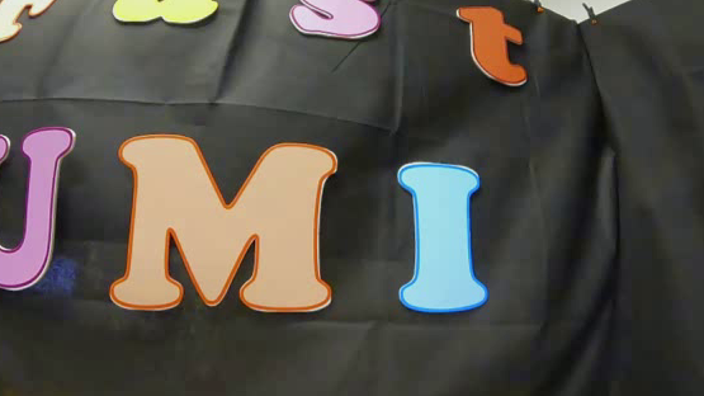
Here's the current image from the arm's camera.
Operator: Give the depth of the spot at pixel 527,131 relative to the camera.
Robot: Depth: 82.2 cm.
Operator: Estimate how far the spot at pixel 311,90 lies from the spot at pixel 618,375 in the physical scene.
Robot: Around 95.6 cm, point to point.
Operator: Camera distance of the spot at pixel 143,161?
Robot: 57.8 cm, roughly.
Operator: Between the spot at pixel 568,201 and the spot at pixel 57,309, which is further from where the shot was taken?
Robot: The spot at pixel 568,201 lies farther out.
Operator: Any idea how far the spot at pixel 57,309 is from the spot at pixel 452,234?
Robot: 69.1 cm or so.
